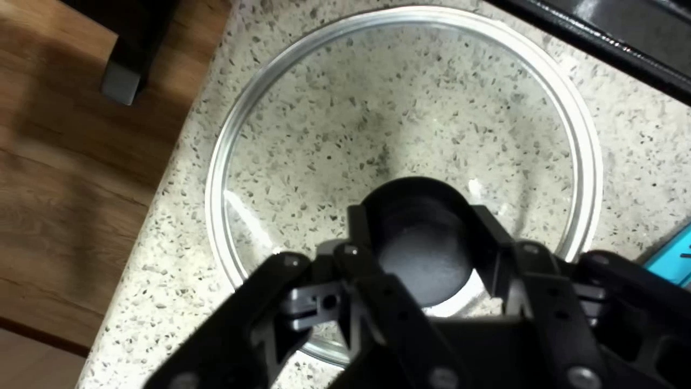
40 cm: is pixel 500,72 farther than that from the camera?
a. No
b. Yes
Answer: a.
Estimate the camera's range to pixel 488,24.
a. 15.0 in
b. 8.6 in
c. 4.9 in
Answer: b.
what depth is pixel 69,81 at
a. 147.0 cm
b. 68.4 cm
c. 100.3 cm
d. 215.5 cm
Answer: c.
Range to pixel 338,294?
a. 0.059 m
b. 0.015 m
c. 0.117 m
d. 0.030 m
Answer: c.
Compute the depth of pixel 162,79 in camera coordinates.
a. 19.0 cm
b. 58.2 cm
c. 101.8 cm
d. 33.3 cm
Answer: c.
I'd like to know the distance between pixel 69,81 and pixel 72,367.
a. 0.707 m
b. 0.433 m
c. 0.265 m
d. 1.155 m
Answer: a.
